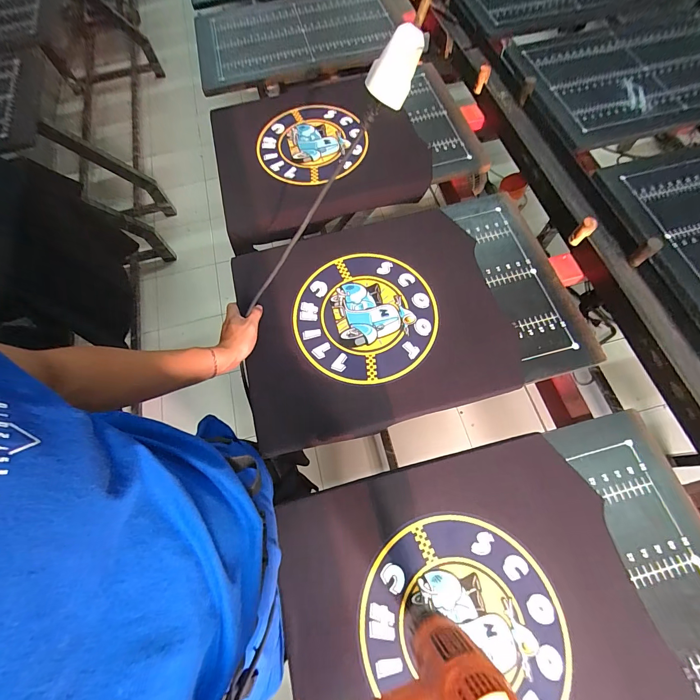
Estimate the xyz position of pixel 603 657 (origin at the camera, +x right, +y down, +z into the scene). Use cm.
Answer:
(32.3, 39.3, 42.4)

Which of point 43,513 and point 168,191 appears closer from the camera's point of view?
point 43,513

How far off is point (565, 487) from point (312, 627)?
0.412 metres

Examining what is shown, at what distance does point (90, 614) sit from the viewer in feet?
0.689

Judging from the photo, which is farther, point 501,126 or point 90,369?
point 501,126

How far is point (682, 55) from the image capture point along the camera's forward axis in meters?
0.877

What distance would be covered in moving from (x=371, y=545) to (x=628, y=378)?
1.502 meters

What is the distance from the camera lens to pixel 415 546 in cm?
47.6

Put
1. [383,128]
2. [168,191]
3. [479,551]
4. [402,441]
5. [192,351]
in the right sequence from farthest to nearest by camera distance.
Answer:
[168,191], [402,441], [383,128], [192,351], [479,551]

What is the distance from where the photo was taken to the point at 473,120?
0.851 metres

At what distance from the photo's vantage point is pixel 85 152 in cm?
166.7

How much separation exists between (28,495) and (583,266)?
0.845 metres

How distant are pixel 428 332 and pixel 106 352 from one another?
490mm

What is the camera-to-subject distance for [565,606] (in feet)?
1.450

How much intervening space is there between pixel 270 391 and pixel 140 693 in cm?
39.1

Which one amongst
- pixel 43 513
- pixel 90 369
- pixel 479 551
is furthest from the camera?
pixel 479 551

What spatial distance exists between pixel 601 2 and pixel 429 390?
4.582 ft

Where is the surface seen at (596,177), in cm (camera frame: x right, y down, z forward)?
(55.6, -38.9, 75.0)

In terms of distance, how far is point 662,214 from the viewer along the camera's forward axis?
69.3 cm

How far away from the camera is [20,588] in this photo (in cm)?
17.4

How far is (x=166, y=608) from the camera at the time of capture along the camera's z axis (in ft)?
0.845

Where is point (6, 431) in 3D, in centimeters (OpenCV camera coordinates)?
(-19.8, 4.7, 19.2)
